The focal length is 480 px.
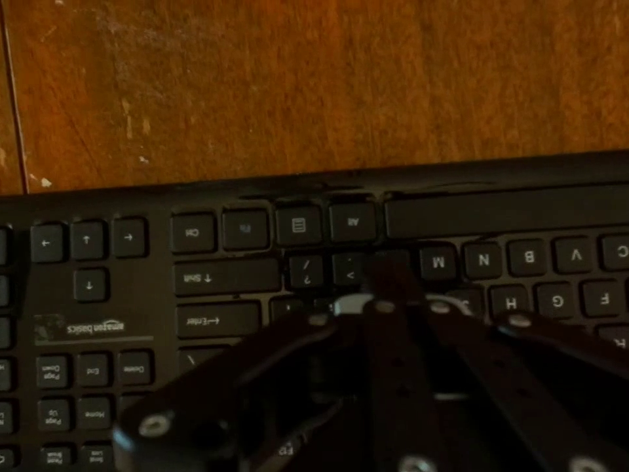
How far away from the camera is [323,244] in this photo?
213 mm

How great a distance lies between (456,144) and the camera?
226 millimetres

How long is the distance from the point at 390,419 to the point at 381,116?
0.171m

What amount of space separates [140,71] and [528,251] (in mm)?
195

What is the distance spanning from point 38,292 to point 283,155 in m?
0.129

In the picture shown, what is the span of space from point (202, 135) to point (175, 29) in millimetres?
52

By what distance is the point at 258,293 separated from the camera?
0.212 m

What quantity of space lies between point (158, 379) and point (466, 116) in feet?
0.604

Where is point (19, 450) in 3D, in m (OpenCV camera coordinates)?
(-0.133, 0.097, 0.211)

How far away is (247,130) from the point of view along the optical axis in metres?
0.227

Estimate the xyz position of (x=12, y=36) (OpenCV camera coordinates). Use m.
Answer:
(-0.147, -0.097, 0.229)

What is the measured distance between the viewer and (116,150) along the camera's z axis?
0.751 feet

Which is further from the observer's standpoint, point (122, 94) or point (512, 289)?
point (122, 94)

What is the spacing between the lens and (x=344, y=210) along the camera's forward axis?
21.1 cm

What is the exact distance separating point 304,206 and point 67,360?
0.126 meters

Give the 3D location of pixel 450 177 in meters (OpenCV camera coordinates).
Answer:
(0.059, -0.026, 0.213)

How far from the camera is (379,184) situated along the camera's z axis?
214mm

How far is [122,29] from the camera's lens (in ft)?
0.747

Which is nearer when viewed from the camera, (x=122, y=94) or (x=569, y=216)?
(x=569, y=216)

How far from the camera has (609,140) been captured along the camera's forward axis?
22.4 centimetres
